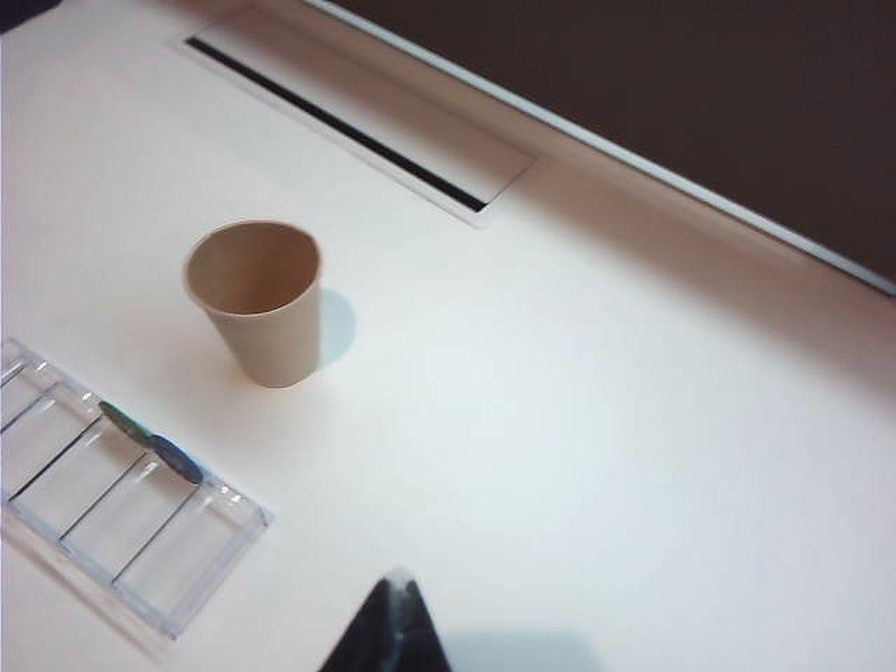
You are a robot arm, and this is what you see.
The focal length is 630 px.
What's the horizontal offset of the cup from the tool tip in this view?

12.7 cm to the left

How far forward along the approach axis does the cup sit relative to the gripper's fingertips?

30.4 cm

